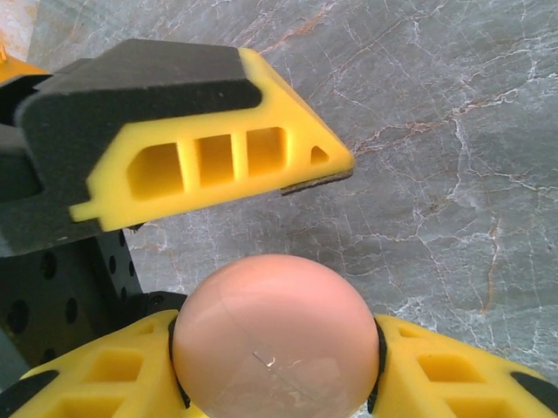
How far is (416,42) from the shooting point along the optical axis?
0.598 feet

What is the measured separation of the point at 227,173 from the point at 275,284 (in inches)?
1.01

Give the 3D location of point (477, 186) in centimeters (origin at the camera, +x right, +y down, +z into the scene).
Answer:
(8.9, -0.9, 15.5)

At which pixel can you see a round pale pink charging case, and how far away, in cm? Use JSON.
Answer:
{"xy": [275, 335], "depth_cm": 7.0}

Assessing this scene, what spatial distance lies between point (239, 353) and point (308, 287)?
0.064 feet

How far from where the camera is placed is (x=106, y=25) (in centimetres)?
38.7

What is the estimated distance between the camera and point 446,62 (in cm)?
17.2

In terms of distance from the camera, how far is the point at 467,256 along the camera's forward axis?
0.153 m

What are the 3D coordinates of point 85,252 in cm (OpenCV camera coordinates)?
(-5.7, 1.3, 9.8)

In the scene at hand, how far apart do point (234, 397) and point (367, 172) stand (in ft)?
0.459

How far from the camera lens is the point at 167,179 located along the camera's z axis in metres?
0.064

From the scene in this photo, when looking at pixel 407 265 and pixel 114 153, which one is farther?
pixel 407 265

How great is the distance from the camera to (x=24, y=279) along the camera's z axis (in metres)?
0.072

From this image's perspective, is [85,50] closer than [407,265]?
No

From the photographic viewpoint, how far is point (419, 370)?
64 millimetres

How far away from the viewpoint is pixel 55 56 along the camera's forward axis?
17.95 inches

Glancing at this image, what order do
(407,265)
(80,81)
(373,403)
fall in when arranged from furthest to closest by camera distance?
(407,265), (373,403), (80,81)

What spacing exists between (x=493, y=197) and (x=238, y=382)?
0.137m
